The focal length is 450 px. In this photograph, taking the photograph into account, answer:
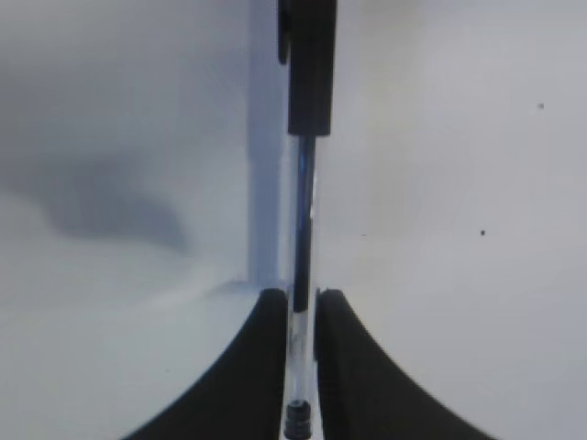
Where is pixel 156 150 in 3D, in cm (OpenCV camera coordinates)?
(-4.2, -1.7, 13.7)

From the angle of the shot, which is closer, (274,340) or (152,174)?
(274,340)

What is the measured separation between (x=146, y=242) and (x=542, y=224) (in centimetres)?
12.7

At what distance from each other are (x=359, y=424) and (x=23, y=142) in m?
0.124

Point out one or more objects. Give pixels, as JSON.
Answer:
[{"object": "pen", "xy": [303, 174]}]

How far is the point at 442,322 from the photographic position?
15.4 centimetres

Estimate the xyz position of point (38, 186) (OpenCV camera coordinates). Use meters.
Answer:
(-0.078, -0.006, 0.138)

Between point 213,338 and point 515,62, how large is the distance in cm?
12.8

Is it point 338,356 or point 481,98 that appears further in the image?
point 481,98

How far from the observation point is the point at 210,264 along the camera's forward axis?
0.146m

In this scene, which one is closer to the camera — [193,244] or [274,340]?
[274,340]

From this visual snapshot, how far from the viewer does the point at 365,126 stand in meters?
0.136

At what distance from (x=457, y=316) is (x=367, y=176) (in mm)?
59

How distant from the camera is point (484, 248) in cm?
14.8

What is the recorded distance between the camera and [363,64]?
5.17 inches

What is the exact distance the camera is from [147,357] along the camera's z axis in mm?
154

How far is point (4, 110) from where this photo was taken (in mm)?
132

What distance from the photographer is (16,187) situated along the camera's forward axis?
0.138 m
